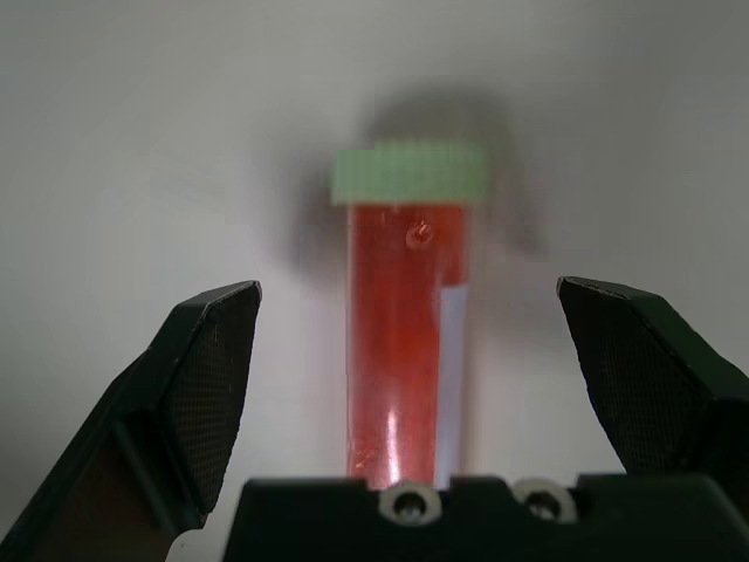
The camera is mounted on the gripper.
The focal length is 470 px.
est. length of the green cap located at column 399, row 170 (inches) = 1.4
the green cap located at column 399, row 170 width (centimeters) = 1.3
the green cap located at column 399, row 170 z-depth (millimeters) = 98
